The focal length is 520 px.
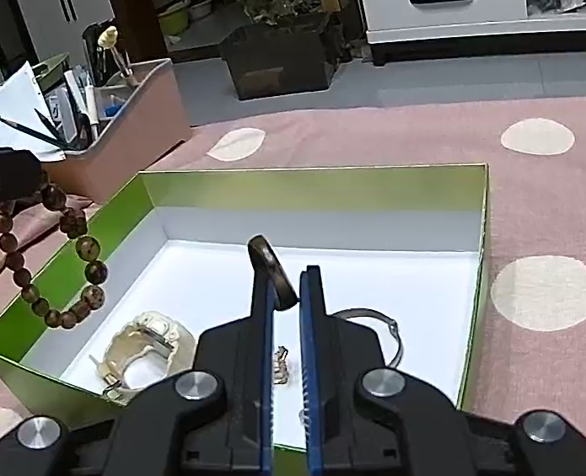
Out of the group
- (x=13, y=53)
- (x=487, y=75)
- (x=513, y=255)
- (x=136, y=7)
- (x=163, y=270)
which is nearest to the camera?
(x=513, y=255)

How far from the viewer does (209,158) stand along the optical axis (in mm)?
566

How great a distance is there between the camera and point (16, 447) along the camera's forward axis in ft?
0.225

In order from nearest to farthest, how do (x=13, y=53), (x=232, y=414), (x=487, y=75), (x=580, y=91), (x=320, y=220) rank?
1. (x=232, y=414)
2. (x=320, y=220)
3. (x=580, y=91)
4. (x=487, y=75)
5. (x=13, y=53)

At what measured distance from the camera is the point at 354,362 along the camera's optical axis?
0.314 ft

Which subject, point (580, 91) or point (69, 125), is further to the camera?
point (580, 91)

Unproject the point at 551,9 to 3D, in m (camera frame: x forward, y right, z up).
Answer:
(1.522, 0.913, 0.763)

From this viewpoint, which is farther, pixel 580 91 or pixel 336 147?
pixel 580 91

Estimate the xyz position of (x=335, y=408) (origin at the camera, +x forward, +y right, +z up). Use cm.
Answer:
(8.4, 0.7, -2.9)

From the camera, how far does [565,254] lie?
1.065 ft

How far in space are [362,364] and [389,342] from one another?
220mm

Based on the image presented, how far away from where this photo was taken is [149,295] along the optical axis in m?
0.396

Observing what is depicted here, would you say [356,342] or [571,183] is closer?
[356,342]

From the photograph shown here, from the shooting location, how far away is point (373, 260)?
1.210 feet

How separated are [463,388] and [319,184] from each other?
19.8cm

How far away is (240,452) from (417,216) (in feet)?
0.934

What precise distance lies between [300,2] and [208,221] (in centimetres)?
174.4

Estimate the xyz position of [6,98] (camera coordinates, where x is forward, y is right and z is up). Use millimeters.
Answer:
(561, -360, 162)

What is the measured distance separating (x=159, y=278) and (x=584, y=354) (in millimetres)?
314

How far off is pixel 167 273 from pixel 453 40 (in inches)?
64.48

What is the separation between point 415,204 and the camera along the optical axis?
0.339m

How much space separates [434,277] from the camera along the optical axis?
341 millimetres

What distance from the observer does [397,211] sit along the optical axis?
0.346 m
